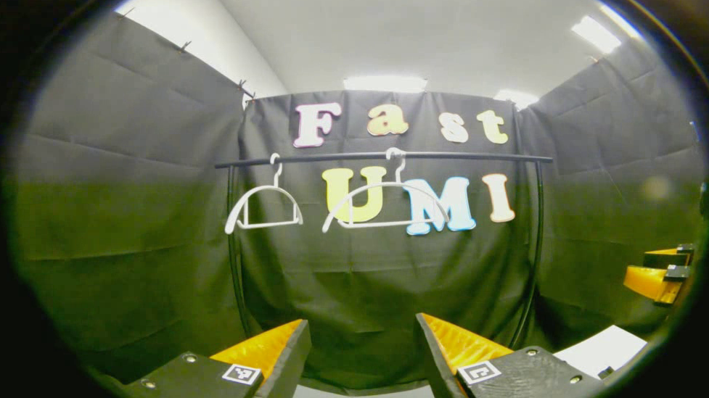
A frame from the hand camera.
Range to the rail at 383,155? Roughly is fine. From the viewpoint of this photo, the rail at 383,155 is 54cm away.
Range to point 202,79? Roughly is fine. From the viewpoint of this photo, point 202,79 is 95cm away.
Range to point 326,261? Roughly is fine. From the viewpoint of this photo, point 326,261 is 108cm away.
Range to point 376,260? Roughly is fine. From the viewpoint of this photo, point 376,260 is 104cm away.
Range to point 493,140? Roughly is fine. From the viewpoint of this photo, point 493,140 is 110cm away.
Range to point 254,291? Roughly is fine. From the viewpoint of this photo, point 254,291 is 109cm away.
